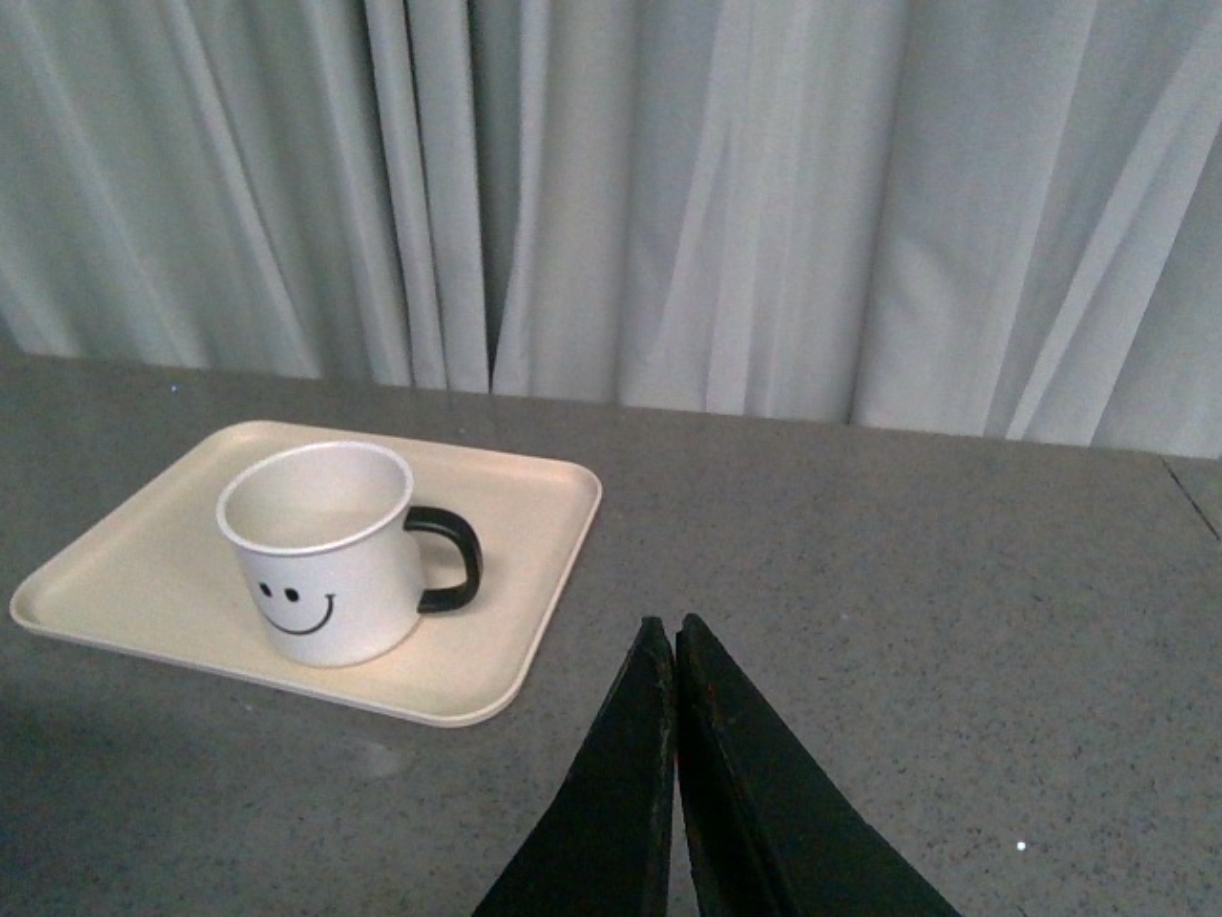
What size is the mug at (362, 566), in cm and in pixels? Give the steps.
Actual span ≈ 12.1 cm
Edges: (311, 445), (396, 645)
Apparent span = √((396 − 311)² + (645 − 445)²) = 217 px
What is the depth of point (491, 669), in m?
0.401
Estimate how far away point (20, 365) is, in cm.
72.2
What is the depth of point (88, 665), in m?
0.403
